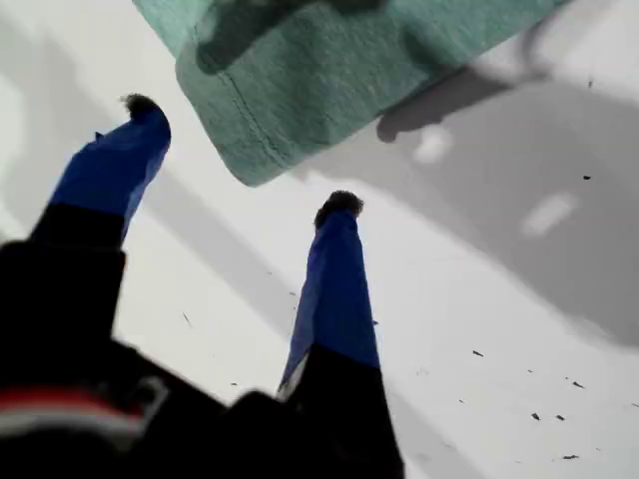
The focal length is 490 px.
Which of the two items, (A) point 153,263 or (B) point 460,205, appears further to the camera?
(A) point 153,263

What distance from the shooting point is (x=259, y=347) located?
9.97 inches

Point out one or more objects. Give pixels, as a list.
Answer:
- tshirt (329,80)

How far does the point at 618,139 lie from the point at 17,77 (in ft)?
0.729

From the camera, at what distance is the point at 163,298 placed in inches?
10.51

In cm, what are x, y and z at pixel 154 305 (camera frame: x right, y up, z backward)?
(-9.1, -3.7, -27.5)

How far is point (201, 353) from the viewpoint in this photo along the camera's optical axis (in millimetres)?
286

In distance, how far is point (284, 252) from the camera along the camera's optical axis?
7.96 inches

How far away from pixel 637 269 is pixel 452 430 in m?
0.118

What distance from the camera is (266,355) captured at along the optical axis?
0.255 metres

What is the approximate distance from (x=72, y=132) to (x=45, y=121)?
14 millimetres

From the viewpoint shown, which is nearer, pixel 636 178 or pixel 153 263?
pixel 636 178

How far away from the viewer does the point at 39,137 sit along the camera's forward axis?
226 millimetres

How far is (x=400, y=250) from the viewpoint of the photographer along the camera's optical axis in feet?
0.577

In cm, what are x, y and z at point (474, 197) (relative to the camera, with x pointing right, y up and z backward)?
(4.9, 1.3, -15.1)

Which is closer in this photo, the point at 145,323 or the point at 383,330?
the point at 383,330

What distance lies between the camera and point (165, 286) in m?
0.259

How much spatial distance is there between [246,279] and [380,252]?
0.072 m
